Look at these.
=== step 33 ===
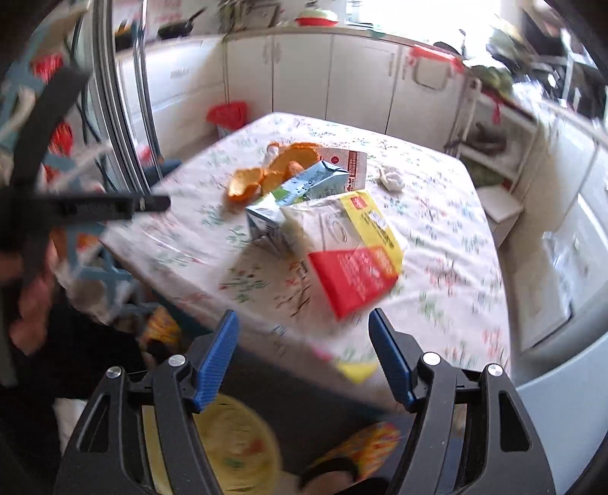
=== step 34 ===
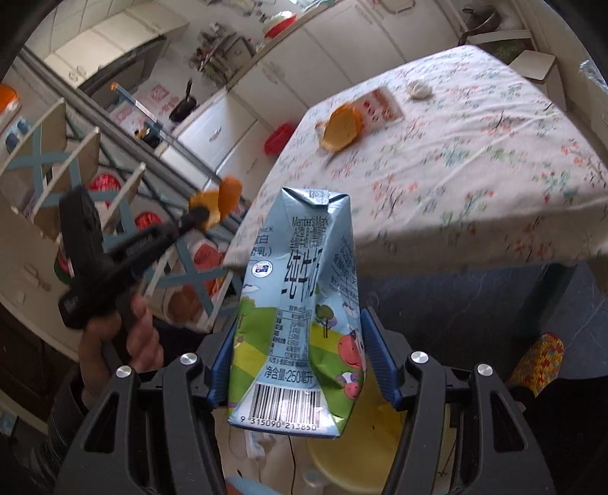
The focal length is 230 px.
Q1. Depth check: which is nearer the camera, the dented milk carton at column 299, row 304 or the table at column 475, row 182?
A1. dented milk carton

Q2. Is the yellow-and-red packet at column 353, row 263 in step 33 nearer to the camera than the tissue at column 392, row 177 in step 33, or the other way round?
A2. yellow-and-red packet

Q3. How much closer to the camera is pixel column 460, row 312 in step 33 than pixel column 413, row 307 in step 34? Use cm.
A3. 36.8

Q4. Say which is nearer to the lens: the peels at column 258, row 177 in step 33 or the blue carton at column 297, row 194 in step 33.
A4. blue carton

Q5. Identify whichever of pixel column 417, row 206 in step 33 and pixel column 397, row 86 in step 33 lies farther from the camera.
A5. pixel column 397, row 86 in step 33

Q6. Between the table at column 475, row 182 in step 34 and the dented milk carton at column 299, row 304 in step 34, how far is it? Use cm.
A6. 16.2

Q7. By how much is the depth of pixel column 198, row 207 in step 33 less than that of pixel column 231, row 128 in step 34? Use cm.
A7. 110.8

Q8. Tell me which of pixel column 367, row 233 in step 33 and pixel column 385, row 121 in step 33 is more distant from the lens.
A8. pixel column 385, row 121 in step 33

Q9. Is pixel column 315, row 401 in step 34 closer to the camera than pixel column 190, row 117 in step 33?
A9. yes

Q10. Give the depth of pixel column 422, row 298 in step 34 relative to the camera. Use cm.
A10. 54.4

